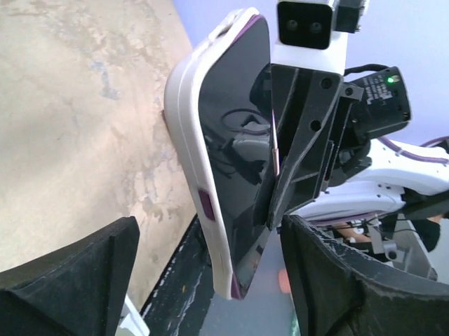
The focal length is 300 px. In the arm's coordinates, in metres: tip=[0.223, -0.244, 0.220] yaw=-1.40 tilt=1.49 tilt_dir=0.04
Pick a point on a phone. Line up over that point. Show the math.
Phone: at (233, 161)
Spot straight below the gripper: (210, 221)
Gap right in the picture ≈ -0.027 m (measured parallel to the ground, though from here the point appears right of the landing spot)
Gap up in the picture ≈ 0.011 m
Picture right, in the arm's axes = (cos(yaw), sin(yaw)) = (cos(-1.40), sin(-1.40)) = (0.170, -0.985)
Picture up, in the arm's axes = (-sin(yaw), cos(yaw)) = (0.985, 0.170)
Move = gap right · picture right + gap up · picture up = -0.027 · (0.170, -0.985) + 0.011 · (0.985, 0.170) = (0.006, 0.028) m
Goal = tip + move = (0.223, -0.244) + (0.006, 0.028) = (0.229, -0.216) m
Length of the move = √(0.006² + 0.028²) = 0.029 m
Lined up before moving (within 0.02 m)? 0.029 ≥ 0.02, so no
